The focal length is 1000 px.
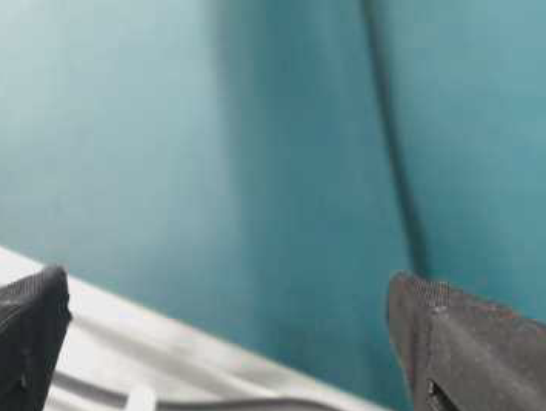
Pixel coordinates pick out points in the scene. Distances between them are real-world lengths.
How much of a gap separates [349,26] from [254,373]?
0.154 metres

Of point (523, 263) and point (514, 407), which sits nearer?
point (514, 407)

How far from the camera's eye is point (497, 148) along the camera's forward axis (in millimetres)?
408

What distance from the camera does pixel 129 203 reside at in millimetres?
396

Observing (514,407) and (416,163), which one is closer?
(514,407)

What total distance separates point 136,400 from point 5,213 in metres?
0.095

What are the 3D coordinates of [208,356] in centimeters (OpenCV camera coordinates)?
(-2.3, 5.4, 35.8)

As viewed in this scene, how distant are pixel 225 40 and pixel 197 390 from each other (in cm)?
14.8

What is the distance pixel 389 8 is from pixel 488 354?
334 millimetres

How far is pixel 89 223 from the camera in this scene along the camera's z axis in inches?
15.44

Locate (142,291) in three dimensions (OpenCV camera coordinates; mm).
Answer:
(-51, 33, 384)

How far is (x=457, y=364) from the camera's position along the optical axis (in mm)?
119

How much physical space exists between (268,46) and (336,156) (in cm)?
5.5

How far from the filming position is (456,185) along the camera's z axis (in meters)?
0.403

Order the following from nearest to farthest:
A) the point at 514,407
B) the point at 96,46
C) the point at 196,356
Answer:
the point at 514,407 < the point at 196,356 < the point at 96,46

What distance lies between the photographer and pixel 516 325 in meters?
0.119

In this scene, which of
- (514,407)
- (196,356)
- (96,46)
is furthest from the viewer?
(96,46)

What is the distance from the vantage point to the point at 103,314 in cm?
35.8

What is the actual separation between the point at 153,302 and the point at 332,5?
14.7 cm

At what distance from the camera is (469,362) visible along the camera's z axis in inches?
4.48

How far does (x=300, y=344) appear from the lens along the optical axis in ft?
1.244

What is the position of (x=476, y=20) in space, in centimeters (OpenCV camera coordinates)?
(8.5, -7.7, 42.7)

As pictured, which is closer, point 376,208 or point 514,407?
point 514,407
